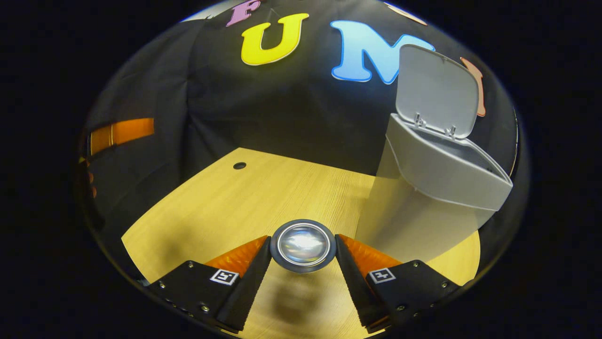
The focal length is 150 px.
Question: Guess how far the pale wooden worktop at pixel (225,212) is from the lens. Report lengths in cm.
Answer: 36 cm

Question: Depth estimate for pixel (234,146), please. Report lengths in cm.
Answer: 66 cm

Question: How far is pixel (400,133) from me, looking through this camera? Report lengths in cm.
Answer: 15 cm

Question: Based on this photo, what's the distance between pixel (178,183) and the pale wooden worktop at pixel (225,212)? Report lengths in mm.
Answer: 855 mm

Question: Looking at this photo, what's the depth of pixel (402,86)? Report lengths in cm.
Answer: 17 cm

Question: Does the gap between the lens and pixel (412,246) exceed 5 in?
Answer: Yes

